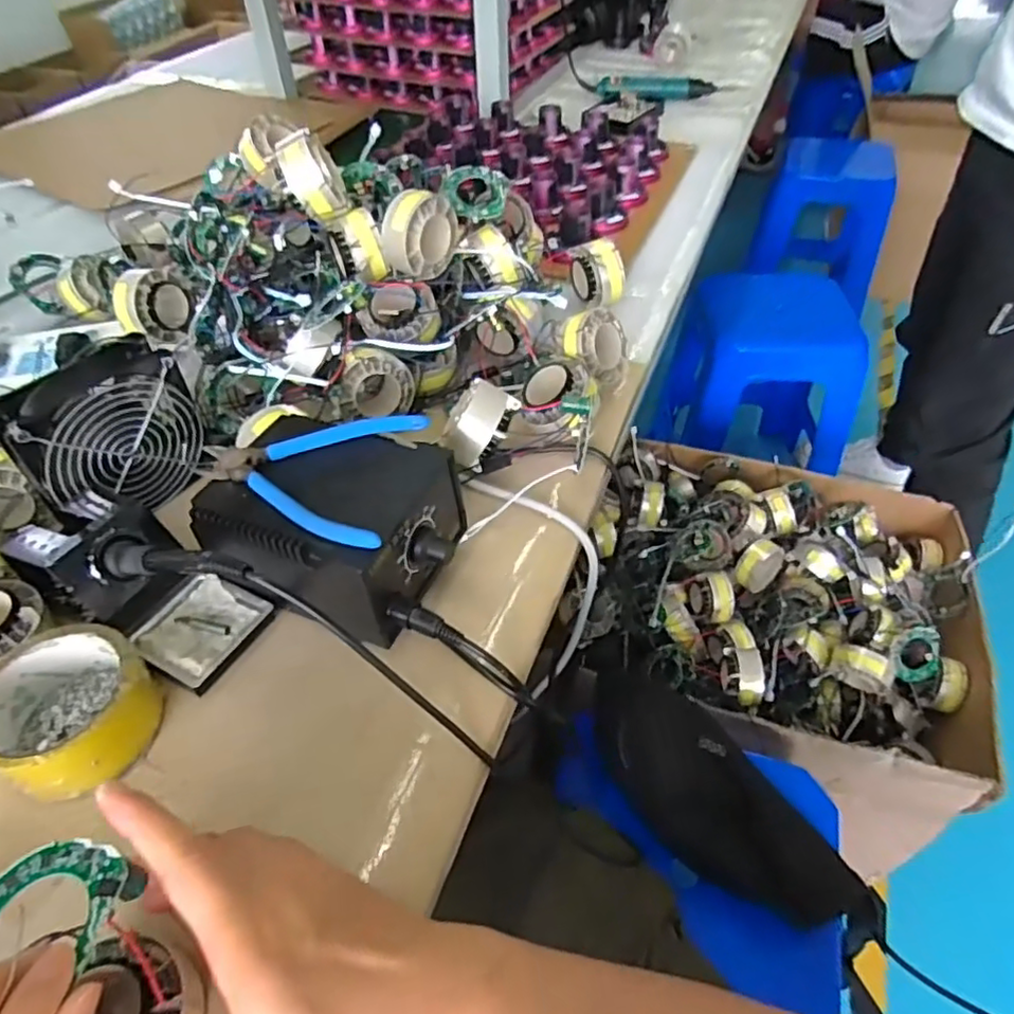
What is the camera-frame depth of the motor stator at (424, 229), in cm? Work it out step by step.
Opposite edges: (419, 189), (419, 281)
True size parallel to the image plane ≈ 7.8 cm
Size in pixels = 281 − 189 = 92 px
Focal length ≈ 650 px
Distance from the camera = focal length × true size / size in pixels = 650 × 7.8 / 92 = 55.1 cm
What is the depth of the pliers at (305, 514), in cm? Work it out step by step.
Opposite edges: (236, 478), (429, 421)
True size parallel to the image plane ≈ 12.8 cm
Size in pixels = √((429 − 236)² + (478 − 421)²) = 201 px
Distance from the camera = focal length × true size / size in pixels = 650 × 12.8 / 201 = 41.4 cm
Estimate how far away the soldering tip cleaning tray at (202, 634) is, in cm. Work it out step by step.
Opposite edges: (241, 588), (161, 673)
True size parallel to the image plane ≈ 7.6 cm
Size in pixels = √((241 − 161)² + (673 − 588)²) = 117 px
Distance from the camera = focal length × true size / size in pixels = 650 × 7.6 / 117 = 42.2 cm
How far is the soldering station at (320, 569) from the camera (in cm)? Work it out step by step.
Opposite edges: (209, 482), (419, 604)
True size parallel to the image plane ≈ 16.4 cm
Size in pixels = √((419 − 209)² + (604 − 482)²) = 243 px
Distance from the camera = focal length × true size / size in pixels = 650 × 16.4 / 243 = 43.9 cm
